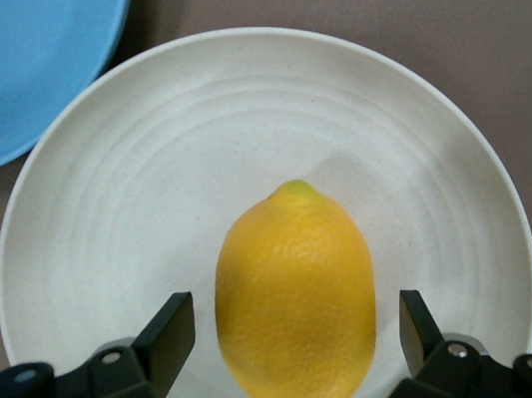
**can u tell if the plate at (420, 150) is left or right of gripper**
right

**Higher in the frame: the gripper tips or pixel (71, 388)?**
the gripper tips

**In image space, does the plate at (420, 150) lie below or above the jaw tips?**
above

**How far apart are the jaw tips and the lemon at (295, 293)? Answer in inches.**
1.5 inches

